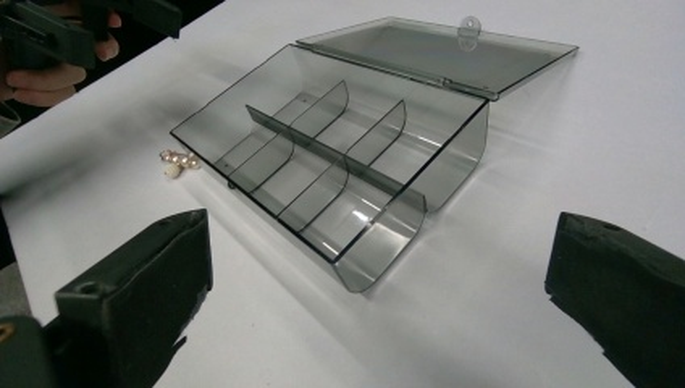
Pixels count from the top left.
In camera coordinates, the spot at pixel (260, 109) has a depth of 30.2 centimeters.
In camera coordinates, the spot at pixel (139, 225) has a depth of 27.1 centimeters.
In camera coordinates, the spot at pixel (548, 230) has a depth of 18.0 centimeters.
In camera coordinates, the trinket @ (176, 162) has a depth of 30.1 centimeters.
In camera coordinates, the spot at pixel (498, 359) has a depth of 15.0 centimeters.
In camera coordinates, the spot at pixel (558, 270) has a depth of 8.0 centimeters.
